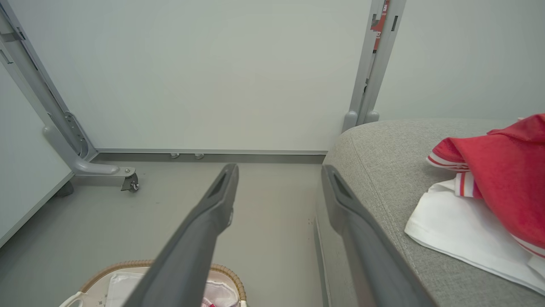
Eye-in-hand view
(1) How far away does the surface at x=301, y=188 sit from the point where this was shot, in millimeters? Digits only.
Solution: 690
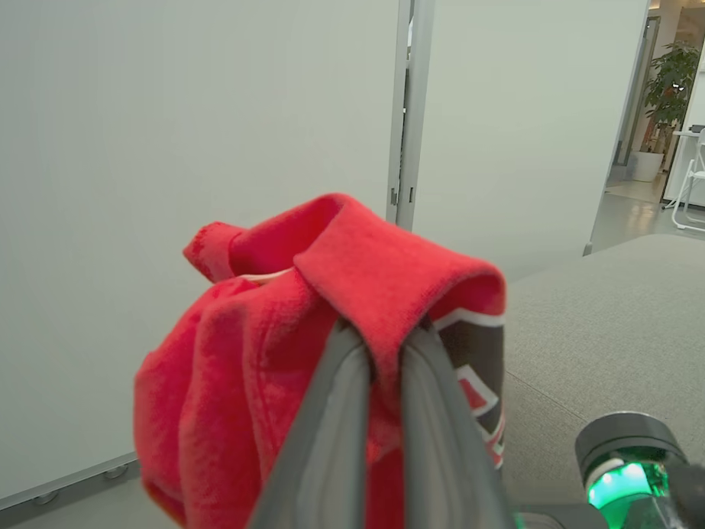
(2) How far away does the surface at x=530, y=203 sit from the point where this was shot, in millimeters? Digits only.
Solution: 1046
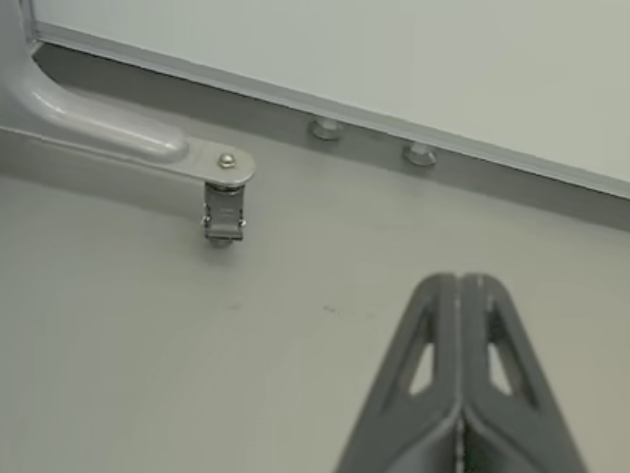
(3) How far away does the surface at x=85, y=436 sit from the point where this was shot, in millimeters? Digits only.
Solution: 522
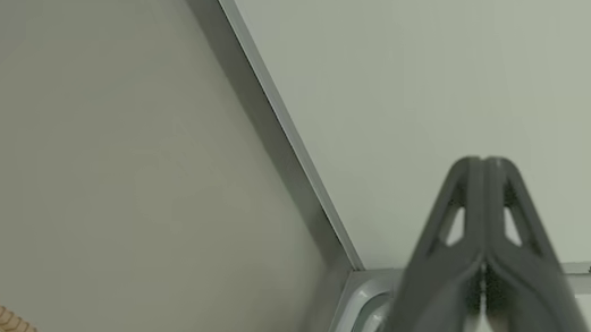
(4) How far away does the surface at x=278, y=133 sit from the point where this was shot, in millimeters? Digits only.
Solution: 893
